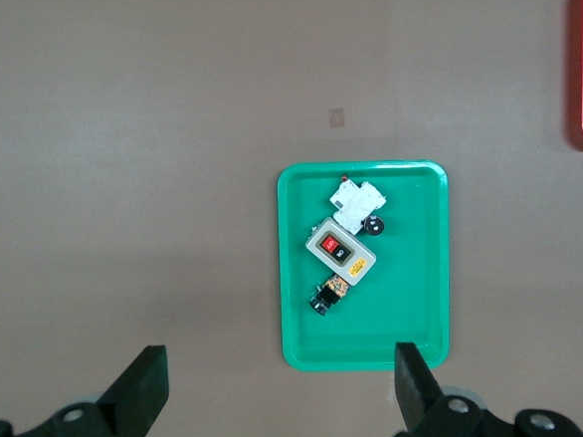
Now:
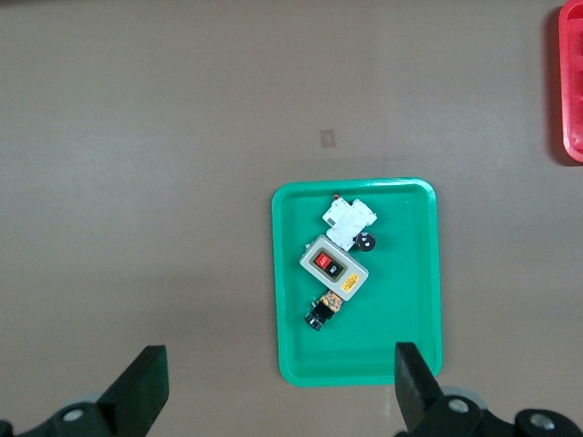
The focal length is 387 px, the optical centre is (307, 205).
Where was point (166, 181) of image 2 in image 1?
[168, 160]
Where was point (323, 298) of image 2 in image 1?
[329, 282]
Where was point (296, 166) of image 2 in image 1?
[304, 146]
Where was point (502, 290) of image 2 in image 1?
[512, 277]
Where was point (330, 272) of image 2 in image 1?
[337, 256]
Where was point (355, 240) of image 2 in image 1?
[363, 223]
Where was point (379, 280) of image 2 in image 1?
[387, 265]
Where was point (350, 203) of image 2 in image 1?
[359, 185]
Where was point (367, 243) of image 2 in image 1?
[376, 227]
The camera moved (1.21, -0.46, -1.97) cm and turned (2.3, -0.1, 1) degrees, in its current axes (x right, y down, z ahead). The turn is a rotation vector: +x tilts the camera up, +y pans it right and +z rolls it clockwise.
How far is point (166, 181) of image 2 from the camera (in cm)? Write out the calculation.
In image 1: (168, 160)
Lens distortion: small
With the camera's turn undone = (168, 160) rotated by (-2.3, 0.1, -1) degrees = (169, 178)
Disparity in x = 169 − 166 = 3 px, too small to triangulate
Depth ≈ 65.0 cm
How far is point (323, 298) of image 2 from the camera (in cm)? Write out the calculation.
In image 1: (329, 282)
Lens distortion: small
With the camera's turn undone = (329, 282) rotated by (-2.3, 0.1, -1) degrees = (331, 298)
Disparity in x = 331 − 323 = 8 px, too small to triangulate
Depth ≈ 61.7 cm
